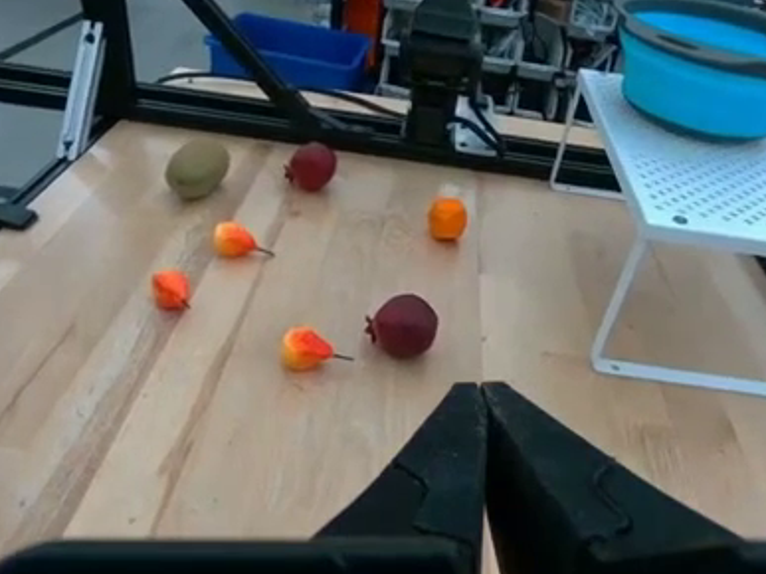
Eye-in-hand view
the blue bowl at (721, 64) observed depth = 19 inches
the fruit at (400, 325) grip opening = 2 inches
